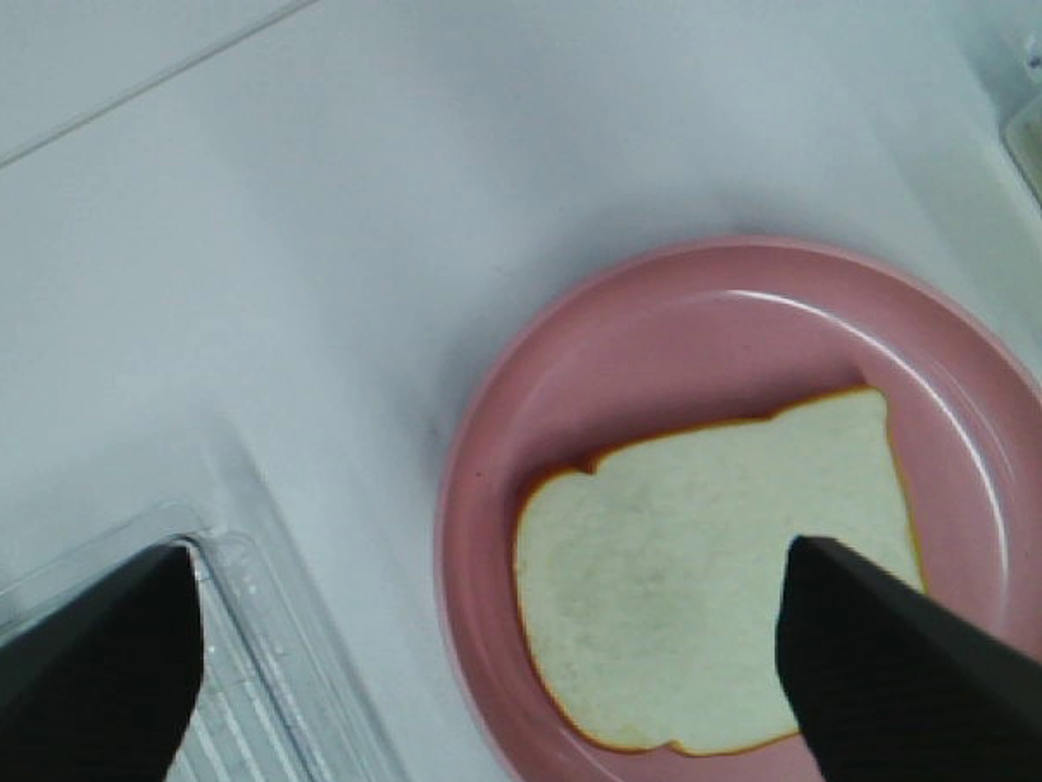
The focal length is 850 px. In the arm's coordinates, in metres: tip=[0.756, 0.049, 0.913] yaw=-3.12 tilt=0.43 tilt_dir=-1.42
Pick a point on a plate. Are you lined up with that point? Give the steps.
Plate: at (721, 328)
Where the gripper would land: (506, 501)
Error right in the image ≈ 0.075 m
Error up in the image ≈ 0.060 m
Image right, in the arm's axes = (cos(yaw), sin(yaw)) = (cos(-3.12), sin(-3.12)) = (-1.000, -0.022)
Image up, in the arm's axes = (-sin(yaw), cos(yaw)) = (0.022, -1.000)
Move = error right · image right + error up · image up = 0.075 · (-1.000, -0.022) + 0.060 · (0.022, -1.000) = (-0.074, -0.062) m
Goal = tip + move = (0.756, 0.049) + (-0.074, -0.062) = (0.682, -0.013) m
Length of the move = √((-0.074)² + (-0.062)²) = 0.097 m
Lined up (within 0.02 m)? 0.097 ≥ 0.02, so no
